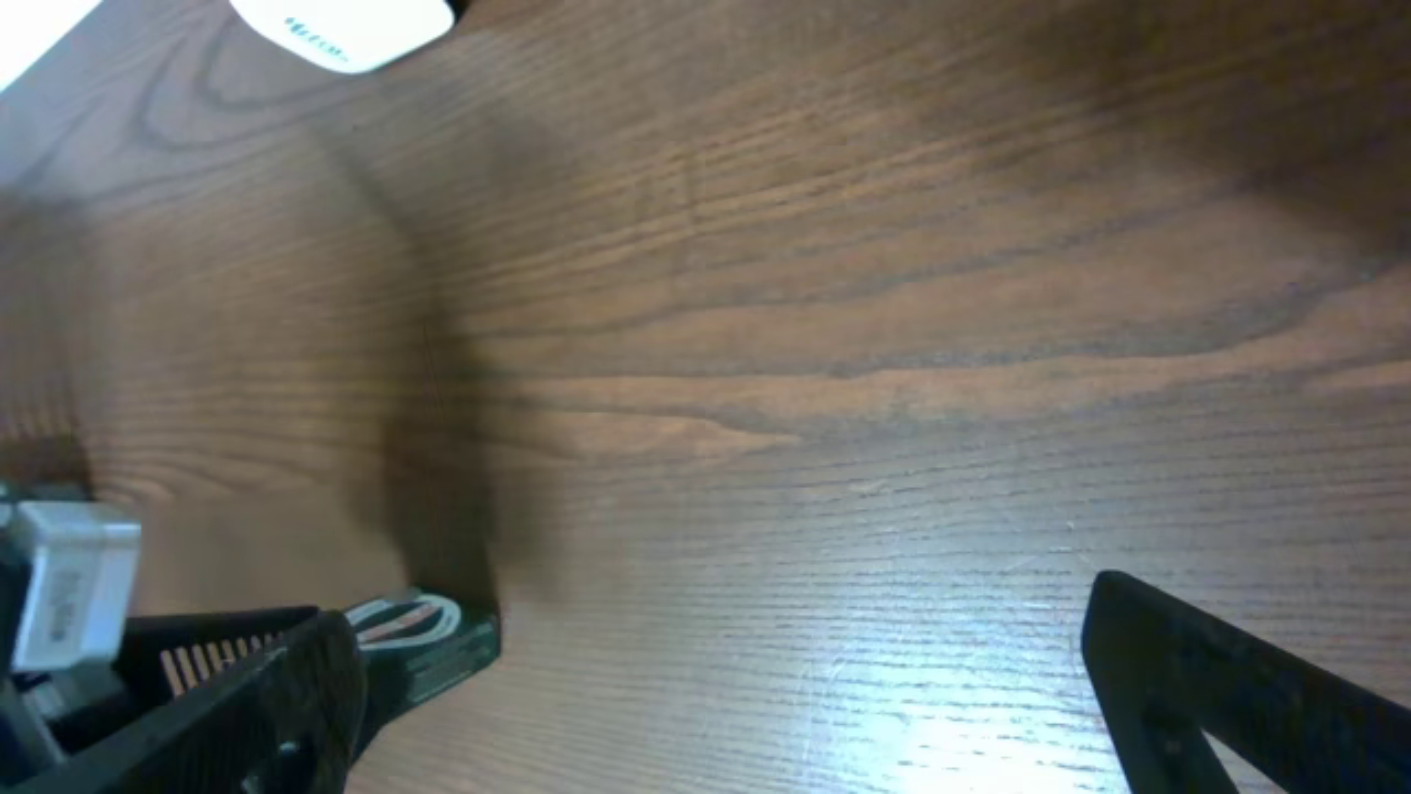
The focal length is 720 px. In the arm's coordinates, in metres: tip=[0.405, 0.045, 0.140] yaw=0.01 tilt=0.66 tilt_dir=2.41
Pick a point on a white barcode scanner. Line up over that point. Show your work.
White barcode scanner: pixel (349, 34)
Spot straight below the gripper: (939, 506)
Gap right in the image ≈ -0.250 m
Gap up in the image ≈ 0.197 m
Image right, in the arm's axes = (cos(yaw), sin(yaw)) = (cos(0.01), sin(0.01)) = (1.000, 0.010)
Image up, in the arm's axes = (-sin(yaw), cos(yaw)) = (-0.010, 1.000)
Move = gap right · image right + gap up · image up = -0.250 · (1.000, 0.010) + 0.197 · (-0.010, 1.000) = (-0.252, 0.195) m
Target = tip + move = (0.405, 0.045) + (-0.252, 0.195) = (0.153, 0.240) m
Distance to move = √((-0.252)² + 0.195²) = 0.319 m
Lined up before the move (within 0.02 m)? 0.319 ≥ 0.02, so no
